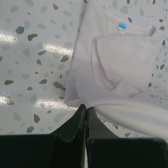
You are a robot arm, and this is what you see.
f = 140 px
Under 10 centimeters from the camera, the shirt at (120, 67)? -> no
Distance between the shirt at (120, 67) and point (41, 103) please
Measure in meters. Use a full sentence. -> The distance separating the shirt at (120, 67) and point (41, 103) is roughly 0.203 meters.
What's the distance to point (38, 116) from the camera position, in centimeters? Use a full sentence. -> Along the camera's viewing axis, point (38, 116) is 29.2 centimeters out.
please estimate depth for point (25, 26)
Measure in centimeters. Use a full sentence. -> From where the picture was taken, point (25, 26) is about 26.1 centimeters away.
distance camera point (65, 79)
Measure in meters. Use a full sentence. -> Point (65, 79) appears at a camera distance of 0.299 meters.
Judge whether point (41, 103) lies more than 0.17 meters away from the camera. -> yes
